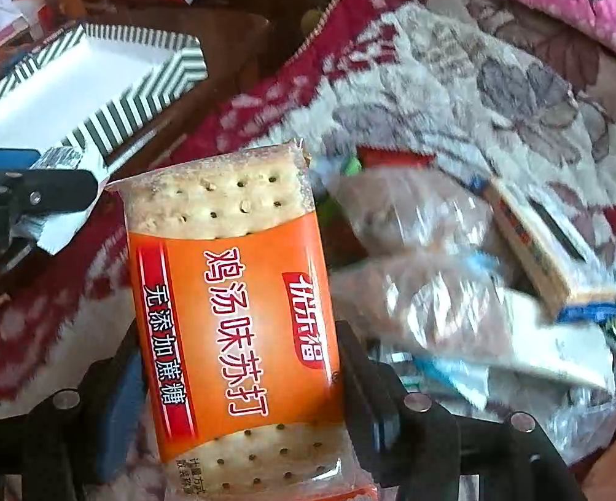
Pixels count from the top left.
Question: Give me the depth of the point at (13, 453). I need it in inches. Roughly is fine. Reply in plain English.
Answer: Relative to the camera, the point at (13, 453) sits at a depth of 2in.

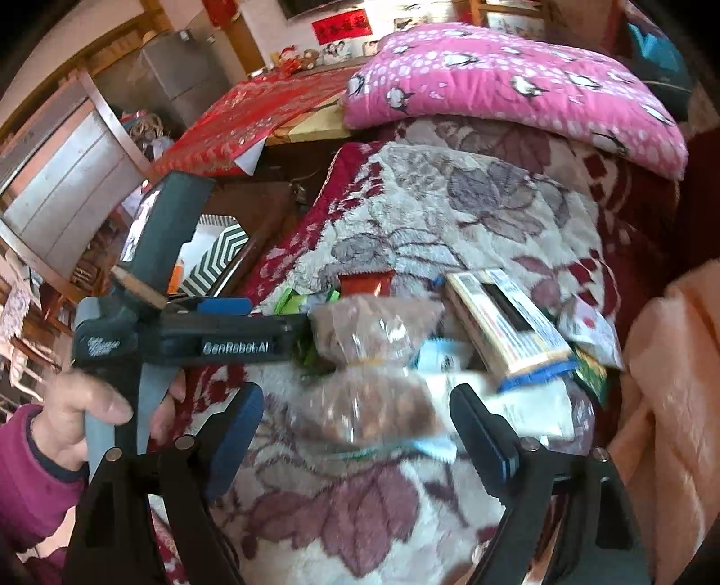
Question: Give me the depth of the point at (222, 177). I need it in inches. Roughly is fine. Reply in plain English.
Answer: Relative to the camera, the point at (222, 177) sits at a depth of 32in.

